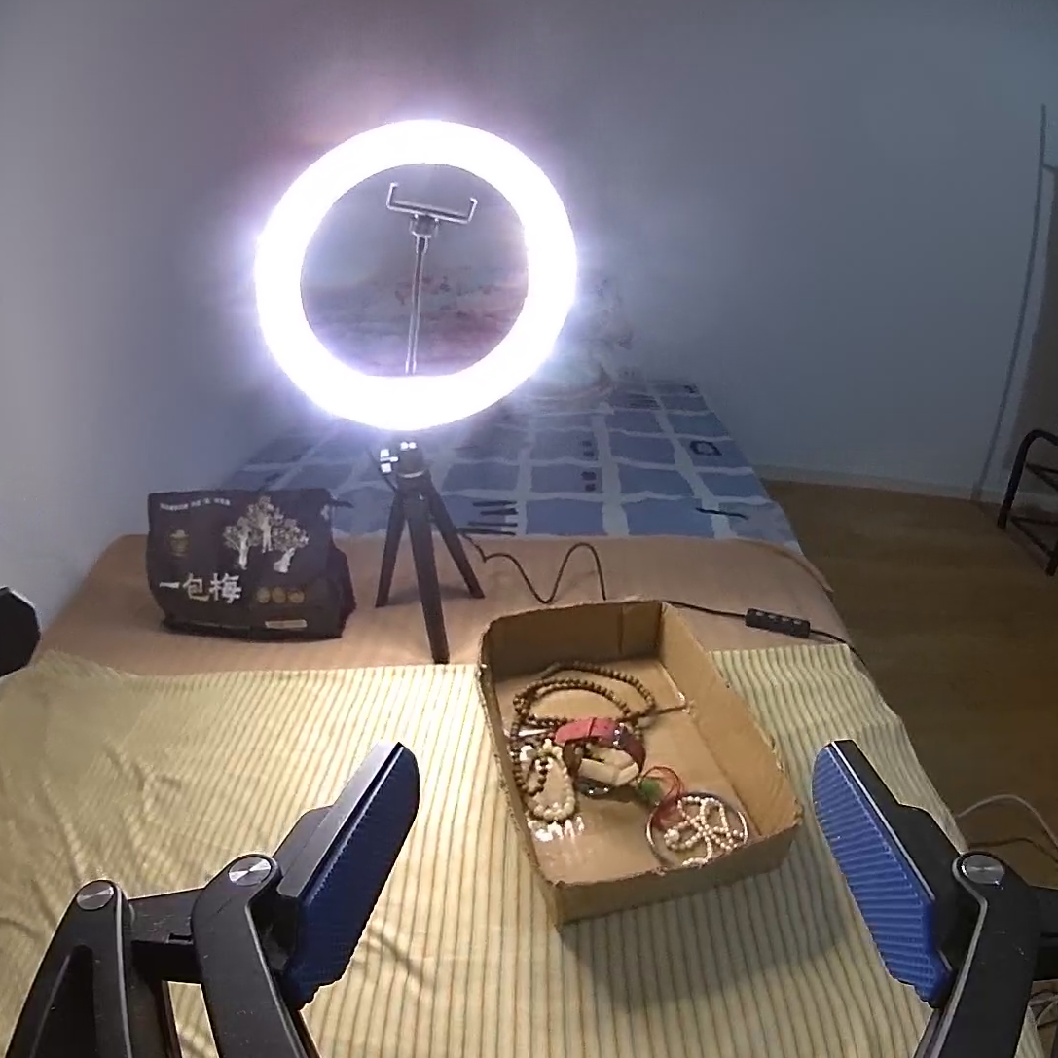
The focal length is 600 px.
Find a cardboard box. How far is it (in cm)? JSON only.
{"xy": [598, 864], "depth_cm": 36.3}
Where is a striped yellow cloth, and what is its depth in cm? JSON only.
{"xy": [722, 1044], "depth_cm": 26.1}
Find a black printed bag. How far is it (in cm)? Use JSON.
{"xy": [236, 561], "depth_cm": 51.8}
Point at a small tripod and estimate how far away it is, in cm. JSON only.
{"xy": [419, 508], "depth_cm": 52.0}
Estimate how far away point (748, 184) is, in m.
1.402
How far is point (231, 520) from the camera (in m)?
0.513
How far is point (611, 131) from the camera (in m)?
1.315
